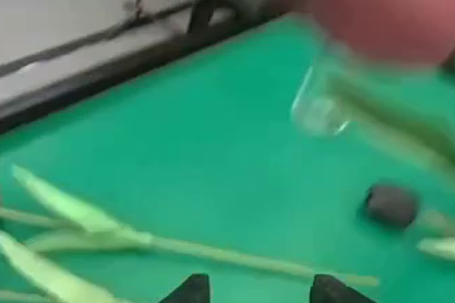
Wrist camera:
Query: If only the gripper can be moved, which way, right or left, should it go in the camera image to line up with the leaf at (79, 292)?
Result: left
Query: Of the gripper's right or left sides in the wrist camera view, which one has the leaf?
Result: left
